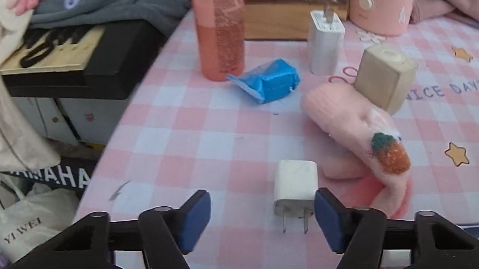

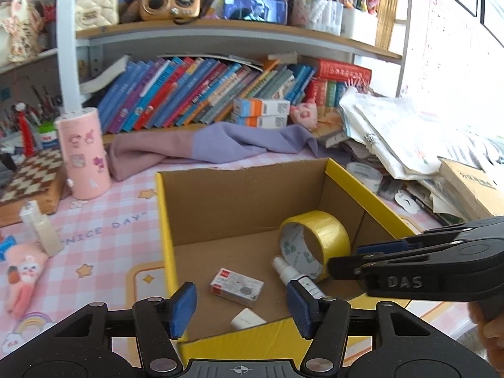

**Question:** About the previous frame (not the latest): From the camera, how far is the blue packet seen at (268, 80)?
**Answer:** It's about 24.0 cm away.

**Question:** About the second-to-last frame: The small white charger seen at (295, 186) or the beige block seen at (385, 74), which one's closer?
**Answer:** That would be the small white charger.

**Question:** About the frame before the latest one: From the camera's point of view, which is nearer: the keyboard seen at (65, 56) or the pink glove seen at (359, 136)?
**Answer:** The pink glove is the nearer one.

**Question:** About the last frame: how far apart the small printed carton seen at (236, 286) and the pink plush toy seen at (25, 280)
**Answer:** 27.3 cm or so.

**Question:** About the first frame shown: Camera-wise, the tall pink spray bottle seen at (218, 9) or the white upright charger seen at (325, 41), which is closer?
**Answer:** Looks like the tall pink spray bottle.

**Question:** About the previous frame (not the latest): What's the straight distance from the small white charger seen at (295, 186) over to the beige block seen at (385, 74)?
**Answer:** I'd say 12.0 cm.

